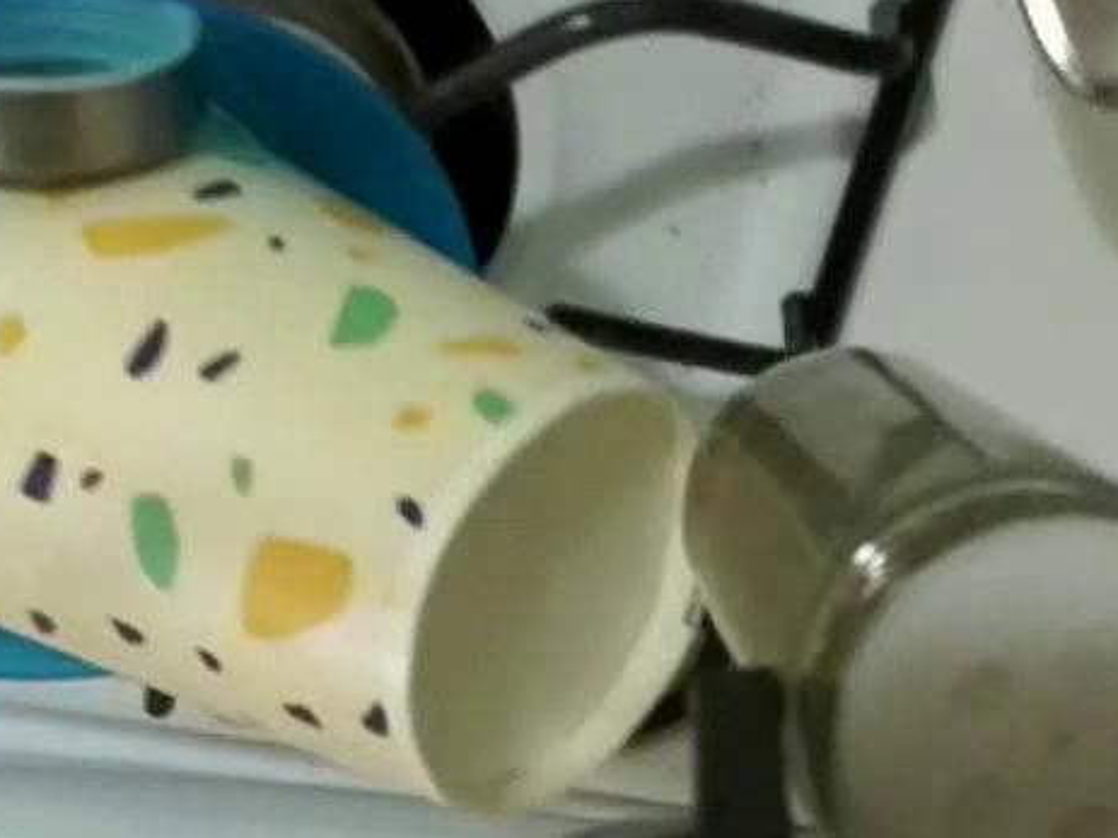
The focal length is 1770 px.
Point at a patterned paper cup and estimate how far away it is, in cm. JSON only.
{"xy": [216, 445], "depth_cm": 21.8}
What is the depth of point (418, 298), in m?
0.226
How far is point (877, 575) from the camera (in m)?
0.148
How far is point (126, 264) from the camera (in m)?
0.234
